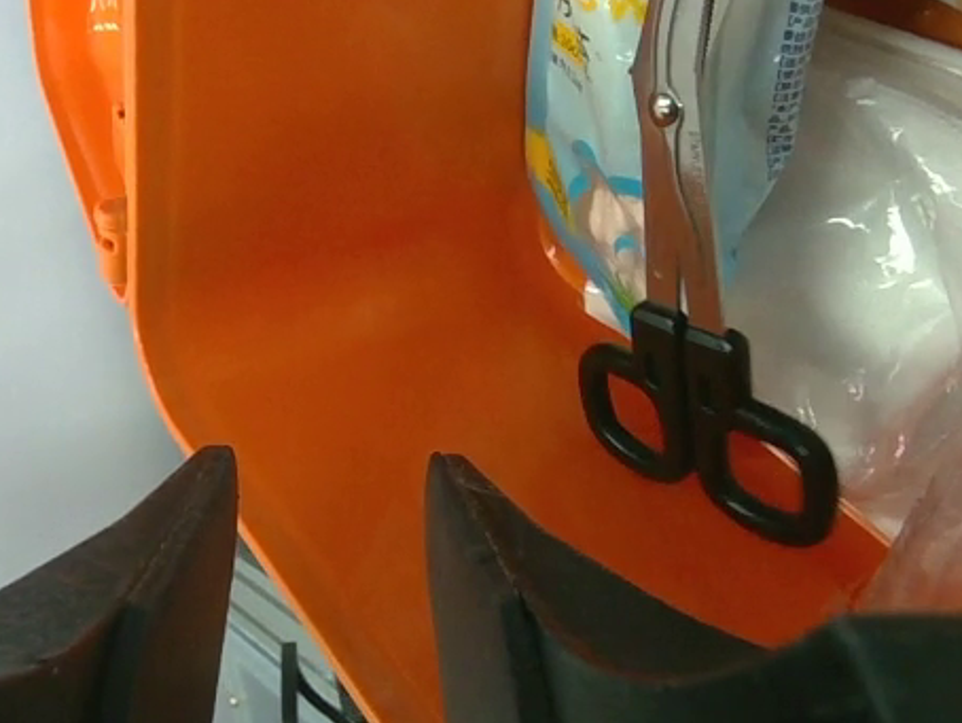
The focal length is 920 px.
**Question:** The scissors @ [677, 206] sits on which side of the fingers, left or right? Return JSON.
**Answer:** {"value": "right"}

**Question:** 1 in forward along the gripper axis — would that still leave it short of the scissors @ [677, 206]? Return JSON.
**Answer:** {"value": true}

